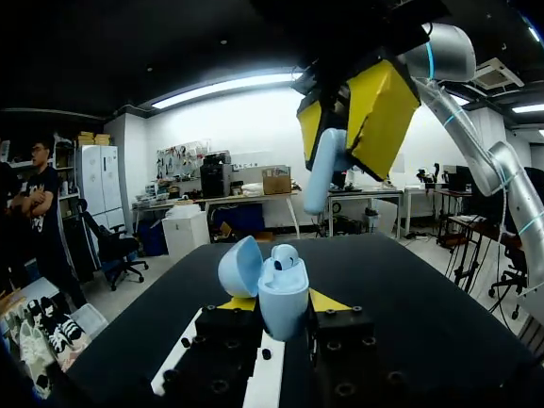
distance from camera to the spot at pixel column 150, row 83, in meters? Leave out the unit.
2.63
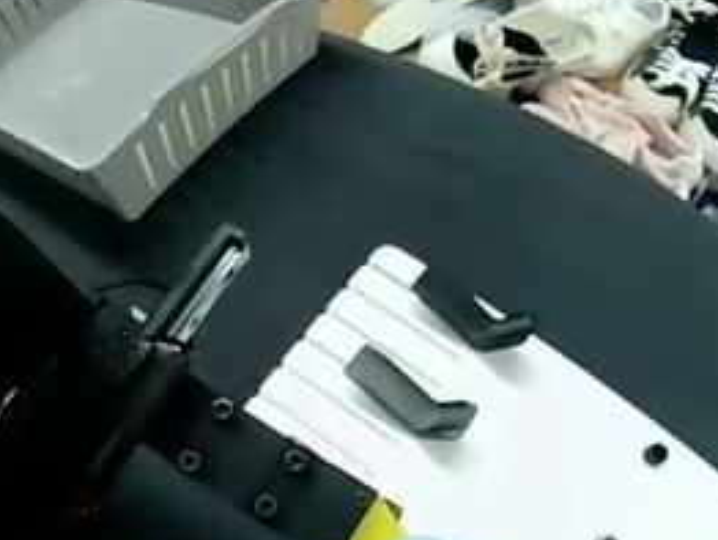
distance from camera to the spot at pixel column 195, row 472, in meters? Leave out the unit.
0.12
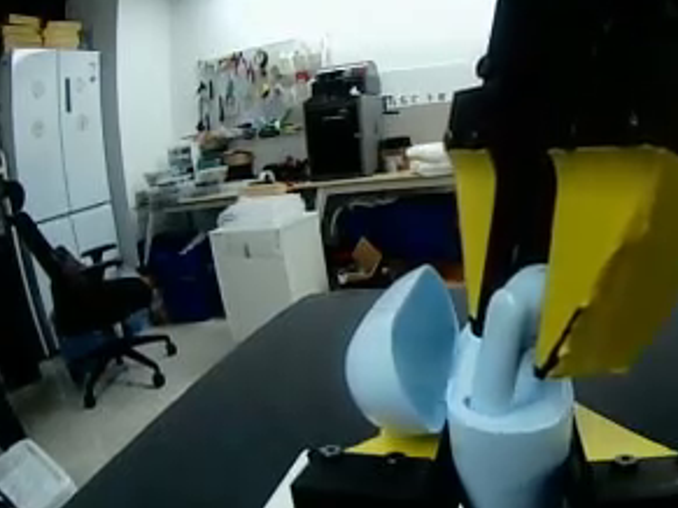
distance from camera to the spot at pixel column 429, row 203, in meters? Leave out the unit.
2.76
